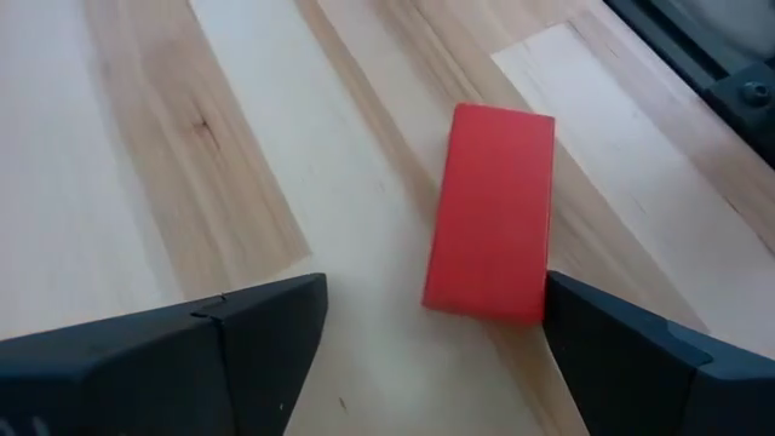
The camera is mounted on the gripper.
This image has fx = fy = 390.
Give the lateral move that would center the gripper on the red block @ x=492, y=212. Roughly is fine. 16mm right
